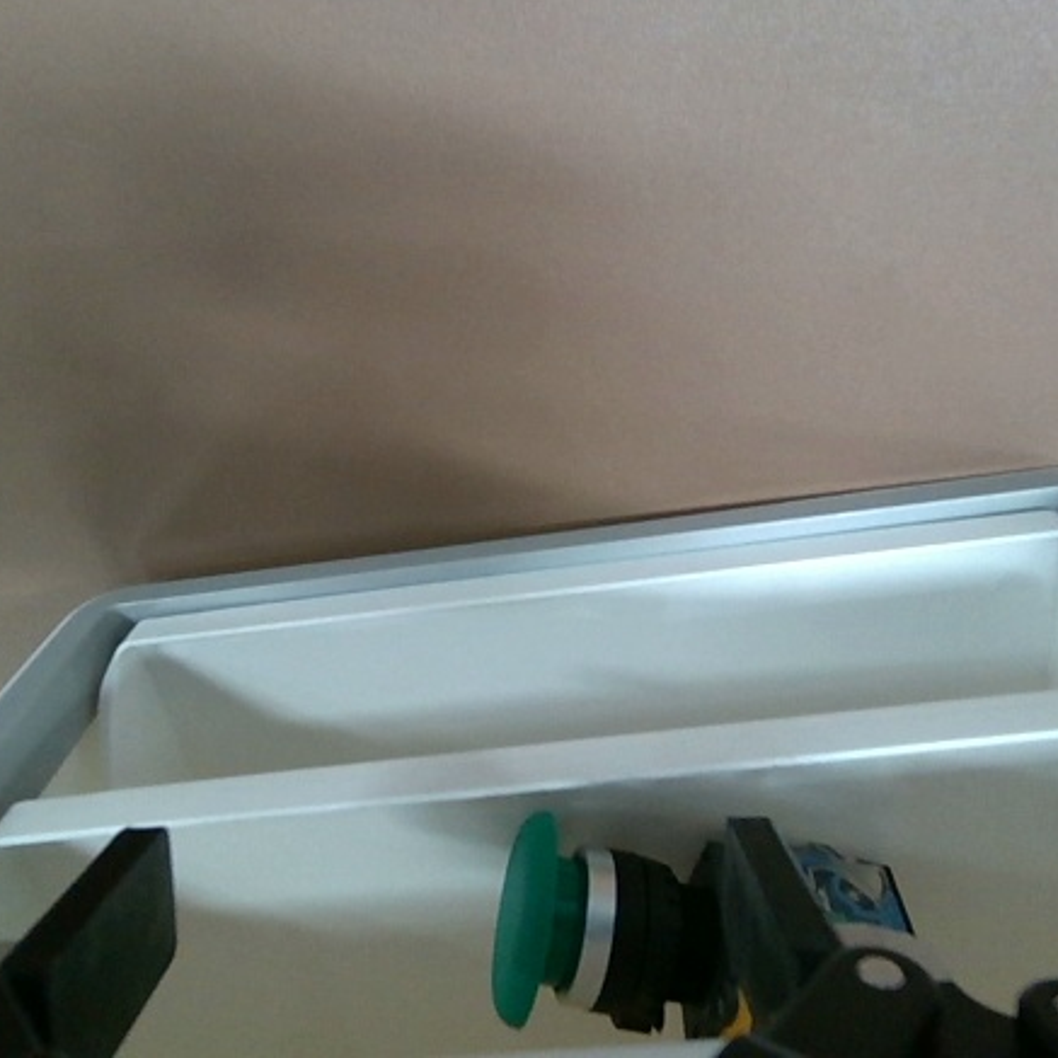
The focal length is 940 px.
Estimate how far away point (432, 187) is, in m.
0.222
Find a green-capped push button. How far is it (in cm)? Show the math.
Position in the image: (541, 923)
Endpoints: (500, 915), (584, 928)
Apparent size = √((584 − 500)² + (928 − 915)²) = 85 px
Real size ≈ 1.6 cm
Depth = focal length × real size / apparent size = 940 × 1.6 / 85 = 17.7 cm
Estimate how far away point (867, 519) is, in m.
0.240
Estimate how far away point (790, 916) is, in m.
0.118
